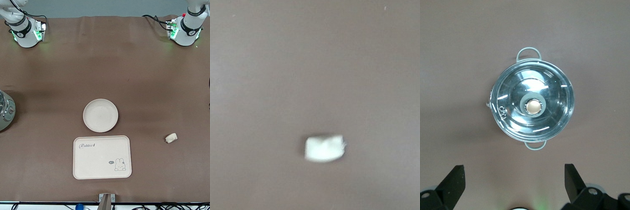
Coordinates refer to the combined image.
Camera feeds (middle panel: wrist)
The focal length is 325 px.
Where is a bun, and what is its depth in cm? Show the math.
Pixel: (324, 148)
Edges: (305, 148), (345, 148)
Size in the image = 345 - 305 = 40 px
Real size ~ 6.5 cm
Distance from the camera = focal length * real size / size in the image = 325 * 6.5 / 40 = 52.8 cm
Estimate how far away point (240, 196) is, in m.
0.551
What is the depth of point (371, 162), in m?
0.551
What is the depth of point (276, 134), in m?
0.546
